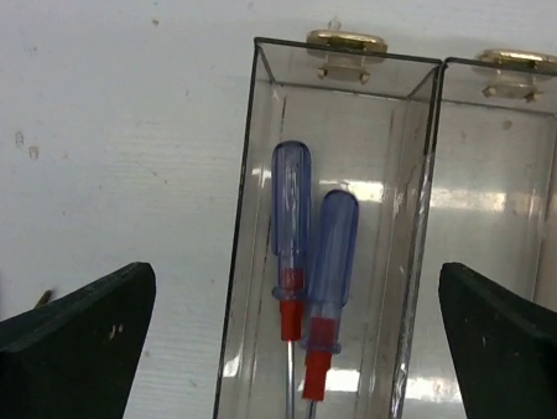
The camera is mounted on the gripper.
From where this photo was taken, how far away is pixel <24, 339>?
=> 9.0cm
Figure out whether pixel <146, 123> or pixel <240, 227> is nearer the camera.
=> Pixel <240, 227>
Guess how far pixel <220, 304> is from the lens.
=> 26.1cm
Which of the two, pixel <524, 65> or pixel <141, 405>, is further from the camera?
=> Pixel <141, 405>
